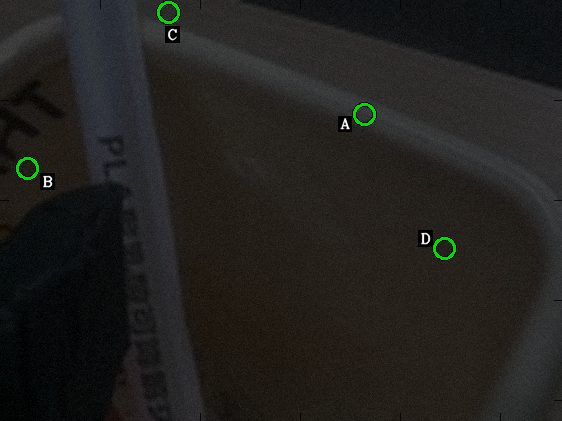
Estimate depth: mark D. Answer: 185 mm.
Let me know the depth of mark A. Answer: 173 mm.
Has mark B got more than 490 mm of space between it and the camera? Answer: No.
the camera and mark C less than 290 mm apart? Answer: No.
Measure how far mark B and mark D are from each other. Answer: 117 mm.
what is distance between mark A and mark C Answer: 310 mm.
